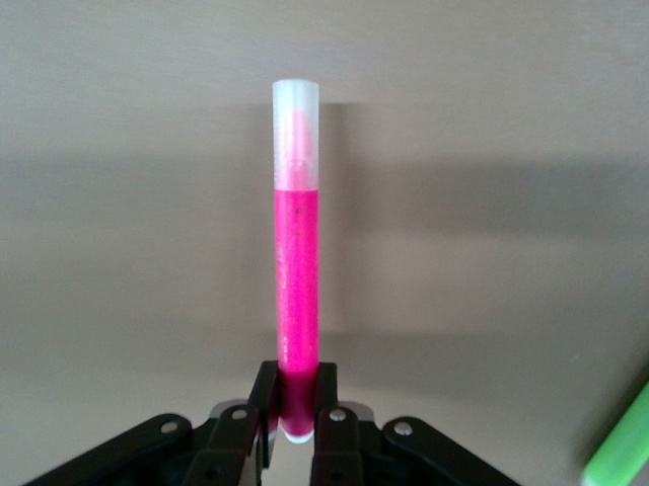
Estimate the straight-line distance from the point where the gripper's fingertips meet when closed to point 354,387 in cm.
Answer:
3.7

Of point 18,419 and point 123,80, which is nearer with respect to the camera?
point 123,80

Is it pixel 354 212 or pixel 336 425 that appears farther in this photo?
pixel 354 212

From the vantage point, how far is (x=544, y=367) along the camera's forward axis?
17.6 centimetres

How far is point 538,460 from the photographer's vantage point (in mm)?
191

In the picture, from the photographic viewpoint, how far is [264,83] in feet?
0.503

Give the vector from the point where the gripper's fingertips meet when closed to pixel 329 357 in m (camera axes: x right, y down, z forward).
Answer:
(0.012, -0.006, 0.023)

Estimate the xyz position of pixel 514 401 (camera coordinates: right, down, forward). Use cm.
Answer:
(8.8, 7.4, 18.3)

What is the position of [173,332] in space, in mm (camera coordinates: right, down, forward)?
(-76, 44, 194)

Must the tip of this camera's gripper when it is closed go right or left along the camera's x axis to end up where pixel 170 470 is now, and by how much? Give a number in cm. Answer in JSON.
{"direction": "left", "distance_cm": 3.1}

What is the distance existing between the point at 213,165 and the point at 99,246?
0.071 meters

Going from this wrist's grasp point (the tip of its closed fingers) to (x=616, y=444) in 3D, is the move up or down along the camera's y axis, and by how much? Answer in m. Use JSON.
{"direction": "down", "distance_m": 0.031}

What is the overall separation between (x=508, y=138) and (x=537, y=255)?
0.164ft

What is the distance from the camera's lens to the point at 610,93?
0.461 ft

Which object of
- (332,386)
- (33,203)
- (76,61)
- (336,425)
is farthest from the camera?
(33,203)

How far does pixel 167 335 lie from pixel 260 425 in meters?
0.097

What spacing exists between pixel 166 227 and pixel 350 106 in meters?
0.097

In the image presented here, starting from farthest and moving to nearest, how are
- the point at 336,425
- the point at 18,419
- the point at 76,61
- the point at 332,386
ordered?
the point at 18,419, the point at 76,61, the point at 332,386, the point at 336,425

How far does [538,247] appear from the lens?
0.160 meters

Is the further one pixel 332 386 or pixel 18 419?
pixel 18 419

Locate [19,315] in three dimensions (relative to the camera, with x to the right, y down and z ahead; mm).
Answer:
(-159, 37, 202)

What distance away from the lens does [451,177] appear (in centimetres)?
15.6

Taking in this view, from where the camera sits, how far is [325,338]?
0.184 metres

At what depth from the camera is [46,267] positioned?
19.1 cm

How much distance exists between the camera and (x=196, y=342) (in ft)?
0.635

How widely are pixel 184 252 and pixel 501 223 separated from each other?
138 millimetres

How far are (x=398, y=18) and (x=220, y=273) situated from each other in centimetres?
12.8
